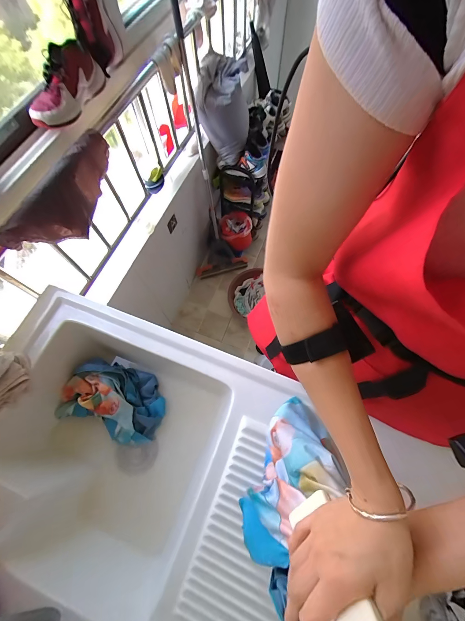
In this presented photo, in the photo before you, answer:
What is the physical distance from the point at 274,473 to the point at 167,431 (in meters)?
0.415

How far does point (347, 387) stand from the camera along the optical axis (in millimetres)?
249

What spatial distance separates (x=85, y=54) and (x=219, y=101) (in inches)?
19.92

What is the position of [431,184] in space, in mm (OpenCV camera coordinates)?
(131, -83, 177)

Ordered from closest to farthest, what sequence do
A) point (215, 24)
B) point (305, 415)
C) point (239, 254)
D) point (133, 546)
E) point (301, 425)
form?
point (301, 425) → point (305, 415) → point (133, 546) → point (215, 24) → point (239, 254)

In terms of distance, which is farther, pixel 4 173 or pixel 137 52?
pixel 137 52

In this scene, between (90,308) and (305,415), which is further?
(90,308)

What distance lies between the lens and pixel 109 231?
0.982 meters

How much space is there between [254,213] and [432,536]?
1.577m

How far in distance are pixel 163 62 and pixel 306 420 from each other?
105.1 cm

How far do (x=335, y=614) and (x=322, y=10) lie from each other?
0.411 meters

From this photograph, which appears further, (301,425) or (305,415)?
(305,415)

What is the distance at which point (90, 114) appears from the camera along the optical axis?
0.678m

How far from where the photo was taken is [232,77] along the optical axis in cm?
100.7

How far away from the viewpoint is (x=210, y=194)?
1.369 metres

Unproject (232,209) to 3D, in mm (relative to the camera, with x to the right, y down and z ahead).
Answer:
(1, -603, 1604)

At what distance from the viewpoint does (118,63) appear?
725 mm

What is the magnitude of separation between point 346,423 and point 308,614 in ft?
0.502

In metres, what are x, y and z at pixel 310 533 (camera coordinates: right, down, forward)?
(0.077, 0.219, 0.264)

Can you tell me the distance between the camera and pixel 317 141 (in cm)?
20.6

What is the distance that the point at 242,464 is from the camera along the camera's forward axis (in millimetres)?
515

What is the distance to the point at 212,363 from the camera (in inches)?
23.27

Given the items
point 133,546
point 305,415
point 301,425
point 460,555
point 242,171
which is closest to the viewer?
point 460,555
